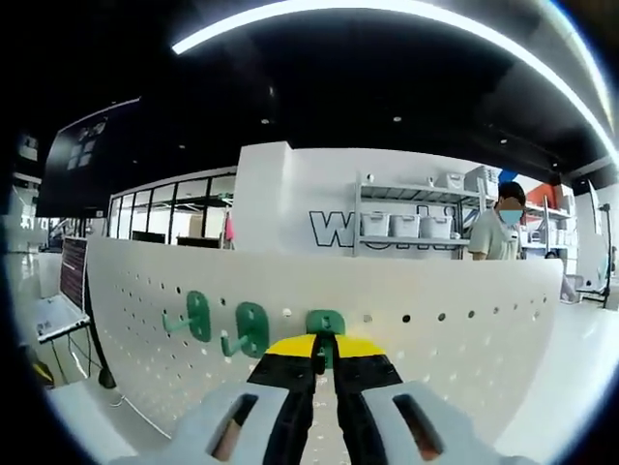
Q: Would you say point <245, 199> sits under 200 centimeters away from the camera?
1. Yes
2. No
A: 2.
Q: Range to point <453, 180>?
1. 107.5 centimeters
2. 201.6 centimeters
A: 2.
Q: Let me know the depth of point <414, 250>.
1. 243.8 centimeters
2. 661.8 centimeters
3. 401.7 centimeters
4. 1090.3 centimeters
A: 1.
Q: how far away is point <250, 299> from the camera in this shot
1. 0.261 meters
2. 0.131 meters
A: 2.
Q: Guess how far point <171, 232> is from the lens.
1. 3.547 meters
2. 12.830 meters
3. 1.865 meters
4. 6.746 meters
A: 1.
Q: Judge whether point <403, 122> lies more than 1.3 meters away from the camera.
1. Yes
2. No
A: 1.
